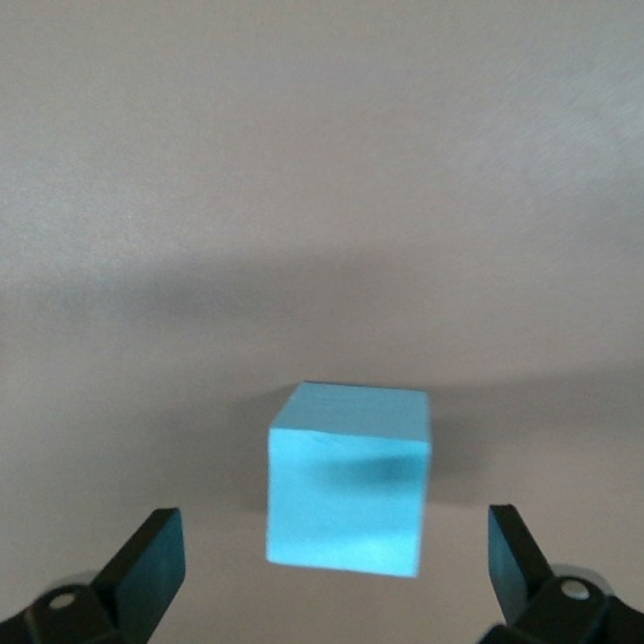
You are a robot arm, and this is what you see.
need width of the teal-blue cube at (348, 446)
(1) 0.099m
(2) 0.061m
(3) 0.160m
2
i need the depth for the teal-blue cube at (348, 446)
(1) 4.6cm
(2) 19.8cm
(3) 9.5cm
2
